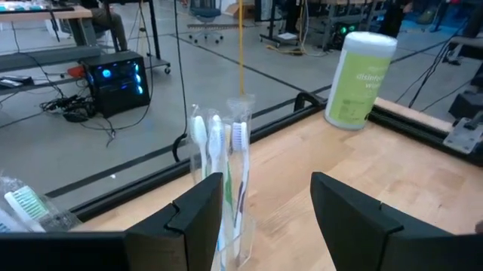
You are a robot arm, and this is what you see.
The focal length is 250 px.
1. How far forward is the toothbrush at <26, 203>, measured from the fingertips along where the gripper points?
About 69 millimeters.
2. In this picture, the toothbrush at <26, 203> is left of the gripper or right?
Left.
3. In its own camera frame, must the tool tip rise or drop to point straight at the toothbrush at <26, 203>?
Down.
